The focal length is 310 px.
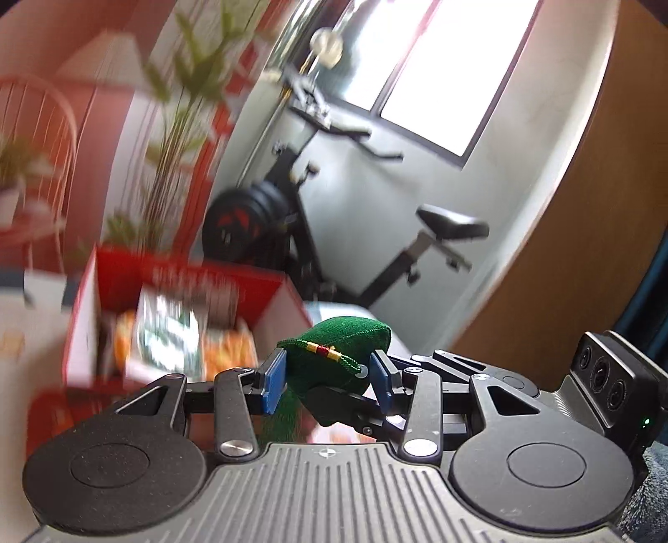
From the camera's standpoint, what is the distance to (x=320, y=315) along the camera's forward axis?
0.71 m

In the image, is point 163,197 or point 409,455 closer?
point 409,455

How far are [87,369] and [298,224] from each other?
3.173ft

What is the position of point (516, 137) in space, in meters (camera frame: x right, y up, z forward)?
(0.749, 0.577, 0.987)

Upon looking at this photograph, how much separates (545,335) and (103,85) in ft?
3.76

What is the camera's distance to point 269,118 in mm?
1377

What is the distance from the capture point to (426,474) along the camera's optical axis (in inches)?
2.00

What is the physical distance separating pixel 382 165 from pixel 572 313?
3.116ft

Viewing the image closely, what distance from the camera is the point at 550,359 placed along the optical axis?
0.59m

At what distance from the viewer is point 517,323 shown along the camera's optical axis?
0.60 meters

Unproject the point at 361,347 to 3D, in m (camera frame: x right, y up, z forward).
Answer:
(0.016, -0.033, 0.157)

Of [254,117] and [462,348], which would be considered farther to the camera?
[254,117]

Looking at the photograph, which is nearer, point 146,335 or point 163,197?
point 146,335

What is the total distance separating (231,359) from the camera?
392 mm

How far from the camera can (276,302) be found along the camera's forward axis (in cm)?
49.8

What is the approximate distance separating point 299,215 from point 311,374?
103.9 cm

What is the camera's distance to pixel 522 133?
38.31 inches

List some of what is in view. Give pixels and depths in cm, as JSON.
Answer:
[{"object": "soft green felt pouch", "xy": [347, 347], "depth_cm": 15.6}, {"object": "blurred red cardboard box", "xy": [184, 301], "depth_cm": 41.9}]
